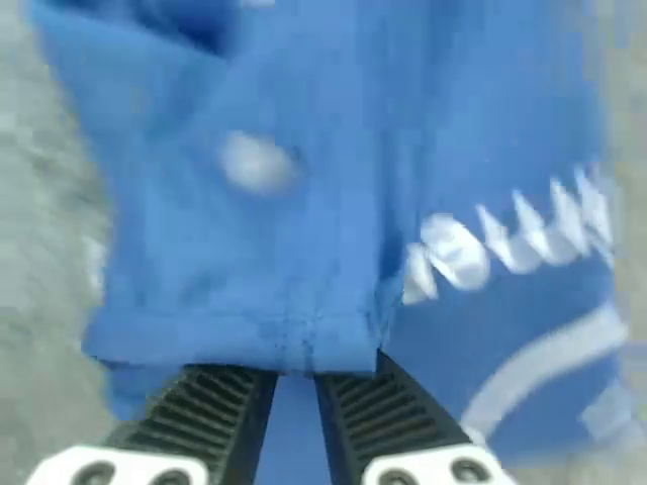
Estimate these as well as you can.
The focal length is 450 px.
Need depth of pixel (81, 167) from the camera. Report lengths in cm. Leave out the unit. 13.0
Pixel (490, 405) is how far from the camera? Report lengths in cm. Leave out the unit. 14.4
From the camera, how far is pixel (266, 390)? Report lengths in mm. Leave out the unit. 112
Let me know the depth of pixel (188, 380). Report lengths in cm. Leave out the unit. 9.9
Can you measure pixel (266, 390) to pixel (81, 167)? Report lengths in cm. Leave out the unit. 8.2
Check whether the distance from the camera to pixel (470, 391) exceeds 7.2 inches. no
